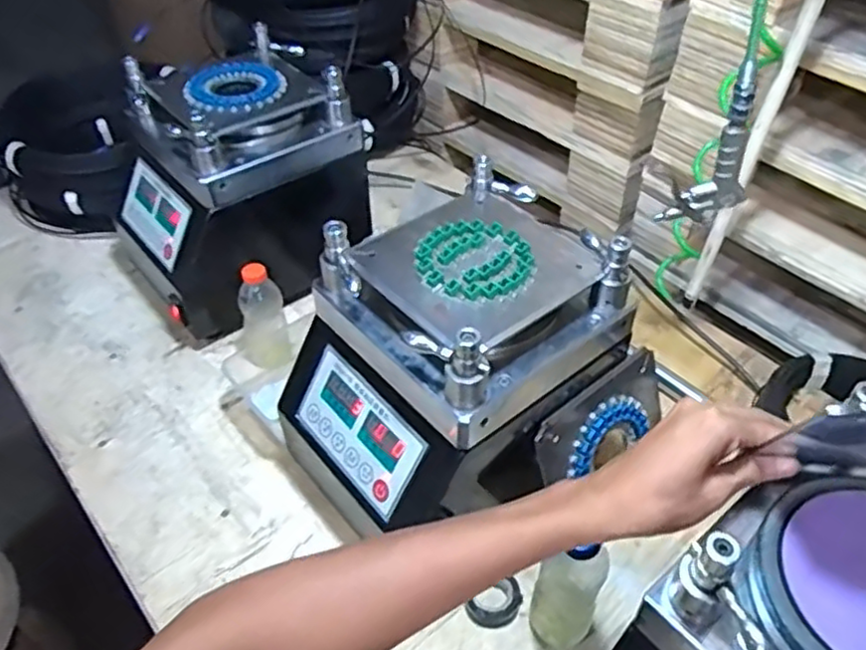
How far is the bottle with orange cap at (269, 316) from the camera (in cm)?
82.9
